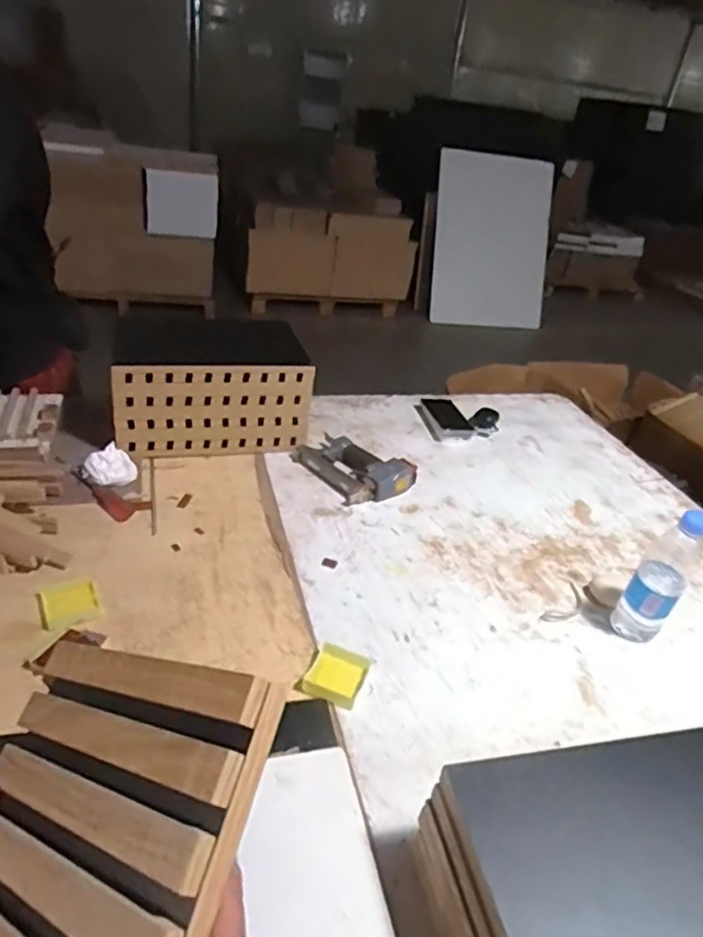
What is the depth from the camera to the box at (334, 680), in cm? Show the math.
Edge pixels: (310, 665), (361, 688)
Physical size parallel to the image plane ≈ 6.8 cm
Size in the image = √((361 − 310)² + (688 − 665)²) = 56 px
Focal length ≈ 620 px
Distance from the camera = focal length × physical size ÷ size in the image = 620 × 6.8 ÷ 56 = 75.3 cm
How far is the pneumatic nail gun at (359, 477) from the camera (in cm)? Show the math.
Edge pixels: (291, 452), (404, 493)
Physical size parallel to the image plane ≈ 22.1 cm
Size in the image = √((404 − 291)² + (493 − 452)²) = 120 px
Distance from the camera = focal length × physical size ÷ size in the image = 620 × 22.1 ÷ 120 = 114.2 cm
